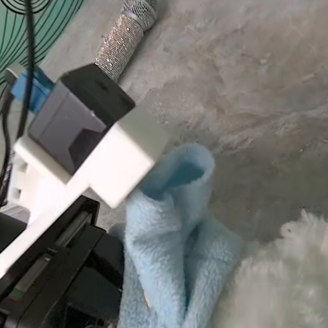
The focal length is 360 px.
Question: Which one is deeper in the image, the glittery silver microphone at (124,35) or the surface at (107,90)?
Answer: The glittery silver microphone at (124,35).

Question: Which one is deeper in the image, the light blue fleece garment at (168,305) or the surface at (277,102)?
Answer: The surface at (277,102).

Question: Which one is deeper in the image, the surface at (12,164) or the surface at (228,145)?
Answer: The surface at (228,145).

